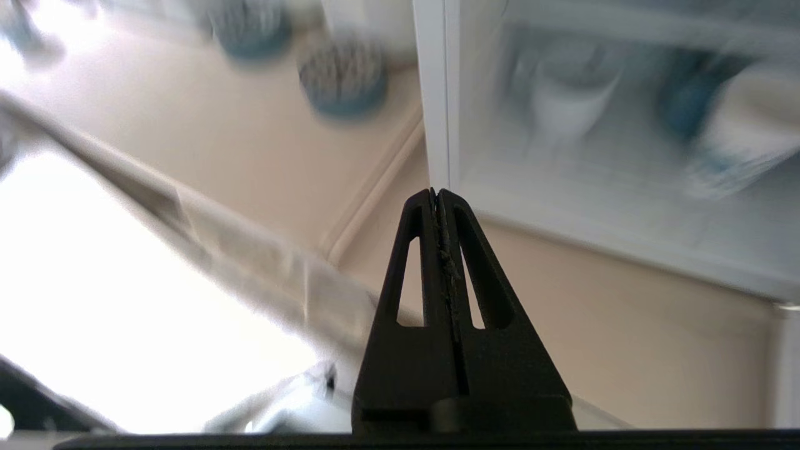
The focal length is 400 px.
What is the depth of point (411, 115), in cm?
58.4
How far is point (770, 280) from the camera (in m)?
0.349
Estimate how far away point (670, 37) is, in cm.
39.3
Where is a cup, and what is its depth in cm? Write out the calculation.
Position in the image: (579, 69)
Edges: (544, 142), (592, 42)
Size in the image = √((592 - 544)² + (142 - 42)²) = 111 px
Real size ≈ 12.4 cm
Distance = focal length · real size / size in the image = 400 · 12.4 / 111 = 44.7 cm
